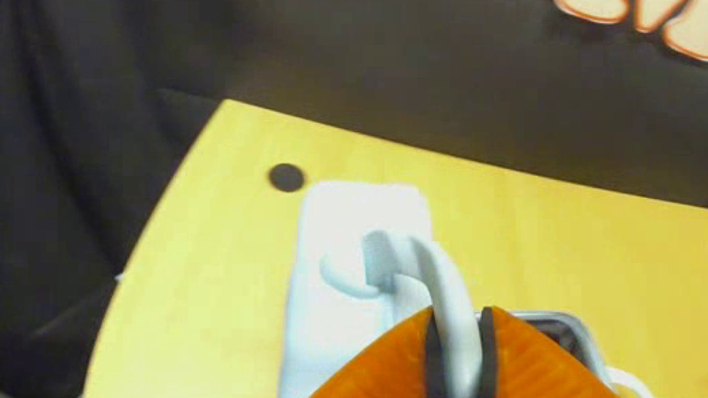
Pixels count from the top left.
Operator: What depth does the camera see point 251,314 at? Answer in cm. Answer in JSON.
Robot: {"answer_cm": 45}
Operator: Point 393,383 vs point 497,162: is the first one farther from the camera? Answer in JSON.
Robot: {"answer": false}
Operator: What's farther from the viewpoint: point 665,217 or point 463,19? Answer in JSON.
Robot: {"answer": "point 665,217"}
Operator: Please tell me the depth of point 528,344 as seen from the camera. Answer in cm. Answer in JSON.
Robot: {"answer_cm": 11}
